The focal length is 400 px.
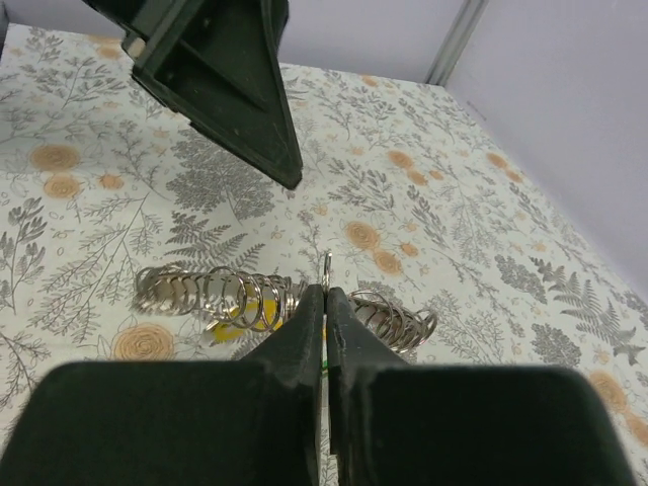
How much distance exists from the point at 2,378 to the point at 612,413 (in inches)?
19.16

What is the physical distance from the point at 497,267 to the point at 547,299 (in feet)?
0.214

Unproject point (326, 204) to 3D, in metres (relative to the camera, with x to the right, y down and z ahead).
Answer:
(-0.001, -0.048, 0.438)

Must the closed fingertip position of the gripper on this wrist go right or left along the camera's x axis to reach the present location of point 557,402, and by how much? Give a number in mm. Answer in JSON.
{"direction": "right", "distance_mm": 20}

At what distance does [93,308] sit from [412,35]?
71.8 cm

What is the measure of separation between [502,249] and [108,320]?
0.428 metres

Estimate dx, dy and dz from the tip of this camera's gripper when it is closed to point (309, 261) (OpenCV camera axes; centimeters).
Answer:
(-1.7, -0.5, 22.6)

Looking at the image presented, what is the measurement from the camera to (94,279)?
0.970ft

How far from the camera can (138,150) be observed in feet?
1.315

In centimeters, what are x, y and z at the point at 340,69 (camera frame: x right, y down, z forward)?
(2.5, -33.6, 74.4)

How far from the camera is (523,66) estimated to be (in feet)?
2.157

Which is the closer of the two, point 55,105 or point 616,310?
point 55,105

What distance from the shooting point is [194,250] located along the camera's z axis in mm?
342

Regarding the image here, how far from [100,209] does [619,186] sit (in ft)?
2.099

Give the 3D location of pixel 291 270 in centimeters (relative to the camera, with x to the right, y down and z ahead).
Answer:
(-3.3, 2.1, 36.1)

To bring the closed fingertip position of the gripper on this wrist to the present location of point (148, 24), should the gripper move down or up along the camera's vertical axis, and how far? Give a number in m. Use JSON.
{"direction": "up", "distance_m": 0.118}

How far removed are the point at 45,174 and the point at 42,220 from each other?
56 millimetres

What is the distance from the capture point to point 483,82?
2.401ft

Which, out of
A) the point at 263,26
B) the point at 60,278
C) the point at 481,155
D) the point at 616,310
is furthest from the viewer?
the point at 481,155

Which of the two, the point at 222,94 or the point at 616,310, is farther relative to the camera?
the point at 616,310

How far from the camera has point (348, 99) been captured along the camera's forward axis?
62.3 centimetres

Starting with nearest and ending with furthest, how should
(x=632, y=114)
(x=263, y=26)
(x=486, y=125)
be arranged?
(x=263, y=26), (x=632, y=114), (x=486, y=125)

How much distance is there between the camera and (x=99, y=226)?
32.8cm

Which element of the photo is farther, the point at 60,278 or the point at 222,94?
the point at 60,278

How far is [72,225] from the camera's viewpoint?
0.321 meters

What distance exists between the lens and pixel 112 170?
37.2cm

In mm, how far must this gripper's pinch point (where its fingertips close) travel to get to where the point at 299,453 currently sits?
91
